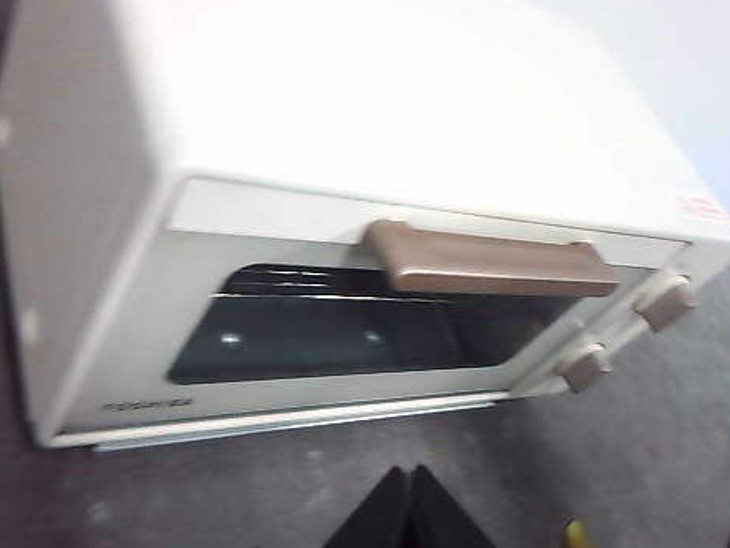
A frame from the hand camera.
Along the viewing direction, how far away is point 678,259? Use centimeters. 40 cm
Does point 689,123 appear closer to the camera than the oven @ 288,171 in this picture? No
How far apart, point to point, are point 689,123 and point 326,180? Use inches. 41 in
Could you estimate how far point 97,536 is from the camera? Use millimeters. 335 mm
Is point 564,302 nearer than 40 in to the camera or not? Yes
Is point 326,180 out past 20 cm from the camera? Yes
